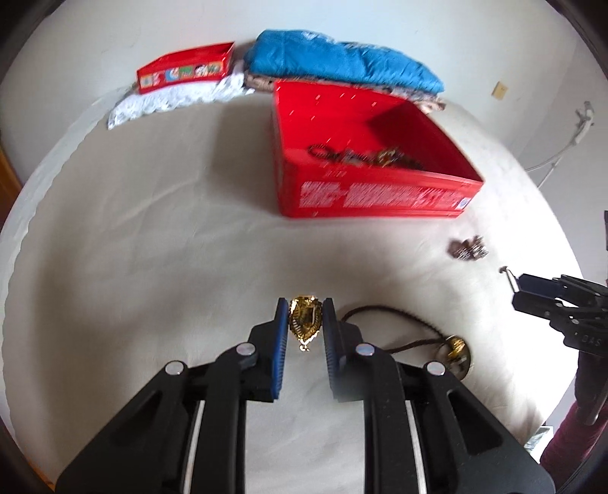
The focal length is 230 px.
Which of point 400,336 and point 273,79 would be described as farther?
point 273,79

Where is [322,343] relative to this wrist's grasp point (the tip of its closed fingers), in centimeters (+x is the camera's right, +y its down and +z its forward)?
(1.3, 3.7, 3.9)

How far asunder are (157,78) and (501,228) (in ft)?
2.449

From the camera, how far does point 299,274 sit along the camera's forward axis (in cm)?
19.9

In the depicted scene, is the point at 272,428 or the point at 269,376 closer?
the point at 269,376

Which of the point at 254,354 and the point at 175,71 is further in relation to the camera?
the point at 175,71

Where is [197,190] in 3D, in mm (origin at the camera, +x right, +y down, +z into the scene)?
(-120, -67, 235)

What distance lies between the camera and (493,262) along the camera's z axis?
240mm

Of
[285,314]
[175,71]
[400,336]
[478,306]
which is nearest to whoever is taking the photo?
[285,314]

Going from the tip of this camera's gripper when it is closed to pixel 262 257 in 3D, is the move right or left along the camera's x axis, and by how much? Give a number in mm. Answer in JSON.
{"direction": "left", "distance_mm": 38}

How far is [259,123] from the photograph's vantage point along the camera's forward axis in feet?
1.065

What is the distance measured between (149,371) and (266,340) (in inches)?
5.13

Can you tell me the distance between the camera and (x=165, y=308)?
0.165 m

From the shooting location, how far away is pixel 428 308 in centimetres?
19.6

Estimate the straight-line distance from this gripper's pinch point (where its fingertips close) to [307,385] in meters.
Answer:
0.068

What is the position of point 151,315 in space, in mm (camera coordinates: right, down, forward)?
(-128, 55, 159)

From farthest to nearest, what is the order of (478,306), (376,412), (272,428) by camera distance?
(478,306) > (272,428) > (376,412)

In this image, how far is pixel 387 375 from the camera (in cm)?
6.5

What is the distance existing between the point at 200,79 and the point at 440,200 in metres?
0.524

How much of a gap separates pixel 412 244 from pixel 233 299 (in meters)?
0.187

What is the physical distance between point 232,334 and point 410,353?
0.148 m

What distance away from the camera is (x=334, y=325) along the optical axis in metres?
0.098

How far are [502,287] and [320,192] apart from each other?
0.263 metres

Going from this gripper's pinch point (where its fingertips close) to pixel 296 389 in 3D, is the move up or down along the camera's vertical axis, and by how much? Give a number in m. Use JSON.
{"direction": "down", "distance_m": 0.067}

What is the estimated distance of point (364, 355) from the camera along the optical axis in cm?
7.6

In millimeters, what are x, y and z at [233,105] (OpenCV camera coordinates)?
(-133, -270, 359)

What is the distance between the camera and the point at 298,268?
7.94 inches
